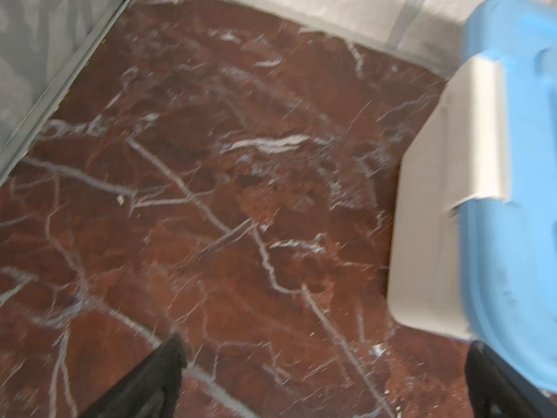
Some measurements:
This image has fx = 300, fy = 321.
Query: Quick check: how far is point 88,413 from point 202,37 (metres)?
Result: about 0.395 metres
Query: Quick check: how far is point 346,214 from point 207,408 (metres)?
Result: about 0.203 metres
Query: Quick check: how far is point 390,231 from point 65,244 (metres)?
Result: about 0.310 metres
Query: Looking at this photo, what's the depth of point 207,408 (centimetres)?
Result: about 26.4 centimetres
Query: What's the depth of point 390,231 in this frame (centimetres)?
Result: about 31.9 centimetres
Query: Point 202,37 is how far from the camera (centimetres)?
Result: about 38.2 centimetres
